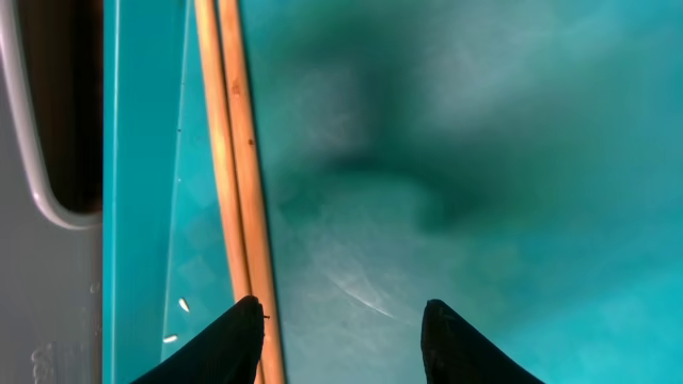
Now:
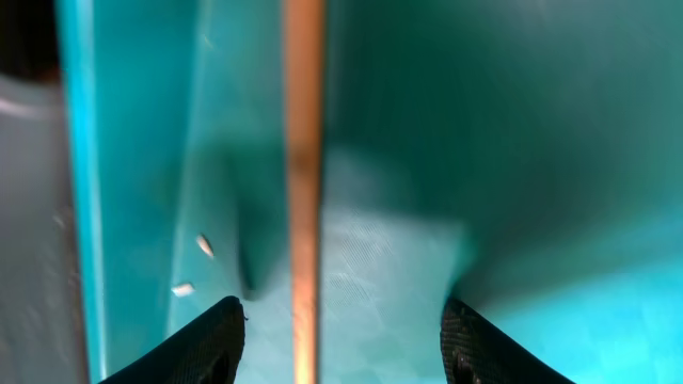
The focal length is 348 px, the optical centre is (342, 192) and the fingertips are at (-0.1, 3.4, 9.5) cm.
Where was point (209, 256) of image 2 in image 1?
[187, 311]
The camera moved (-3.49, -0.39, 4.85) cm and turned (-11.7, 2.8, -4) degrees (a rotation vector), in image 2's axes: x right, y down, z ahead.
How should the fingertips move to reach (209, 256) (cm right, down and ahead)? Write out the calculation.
Same point in image 1: (187, 311)
Lens distortion: small
Corrected for the turn = (187, 311) rotated by (11.7, -2.8, 4) degrees = (168, 226)
Parallax in x = 168 − 209 = -41 px
Pixels from centre = 168 − 342 = -174 px
Depth = (focal length × move right − pixels from centre × move ahead) ÷ parallax = (348 × (-3.49) − (-174) × 4.85) ÷ (-41) = (-1214.52 − (-843.9)) ÷ (-41) = -370.62 ÷ (-41) = 9.0 cm
Right of the camera = (x − centre x) × depth ÷ focal length = (209 − 342) × 9.0 ÷ 348 = -3.4 cm
Down from the camera = (y − centre y) × depth ÷ focal length = (256 − 192) × 9.0 ÷ 348 = 1.7 cm
Offset = (right, down, depth) − fingertips = (-3.4, 1.7, 9.0) − (-0.1, 3.4, 9.5) = (-3.3, -1.7, -0.5) cm
Is that point where the fingertips would close? maybe
